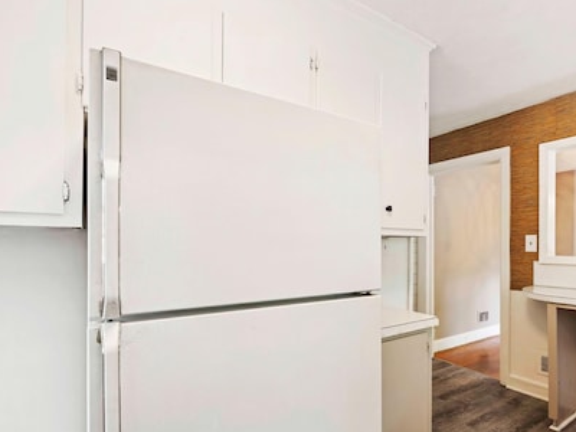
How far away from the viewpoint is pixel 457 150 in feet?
10.1

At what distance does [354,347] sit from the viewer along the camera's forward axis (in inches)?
38.8

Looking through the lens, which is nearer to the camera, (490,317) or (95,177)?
(95,177)

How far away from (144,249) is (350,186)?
563 mm

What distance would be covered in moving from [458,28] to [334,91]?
2.59 ft

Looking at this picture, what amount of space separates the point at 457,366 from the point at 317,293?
2.97 m

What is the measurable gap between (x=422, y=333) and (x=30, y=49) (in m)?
1.68

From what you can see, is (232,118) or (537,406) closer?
(232,118)

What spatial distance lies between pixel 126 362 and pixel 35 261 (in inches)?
31.7

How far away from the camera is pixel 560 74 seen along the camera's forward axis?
206 centimetres

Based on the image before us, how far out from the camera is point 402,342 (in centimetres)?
139

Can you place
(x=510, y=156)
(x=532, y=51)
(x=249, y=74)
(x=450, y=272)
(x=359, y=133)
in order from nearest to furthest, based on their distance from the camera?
1. (x=359, y=133)
2. (x=249, y=74)
3. (x=532, y=51)
4. (x=510, y=156)
5. (x=450, y=272)

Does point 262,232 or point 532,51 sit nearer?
point 262,232

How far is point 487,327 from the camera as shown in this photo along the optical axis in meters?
4.09

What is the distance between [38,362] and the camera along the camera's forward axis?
1286 mm

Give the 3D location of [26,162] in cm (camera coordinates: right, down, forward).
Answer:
(-72, -15, 111)

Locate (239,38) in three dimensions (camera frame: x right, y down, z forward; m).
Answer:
(-0.17, -0.70, 1.48)

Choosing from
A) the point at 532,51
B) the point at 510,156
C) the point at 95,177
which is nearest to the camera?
the point at 95,177

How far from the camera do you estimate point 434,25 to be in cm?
179

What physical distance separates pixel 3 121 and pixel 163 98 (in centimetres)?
60

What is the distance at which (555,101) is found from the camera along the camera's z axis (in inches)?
92.3

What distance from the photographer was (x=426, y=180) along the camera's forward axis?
1.98 meters

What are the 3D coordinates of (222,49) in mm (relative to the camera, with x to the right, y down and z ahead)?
(-235, -637, 1438)
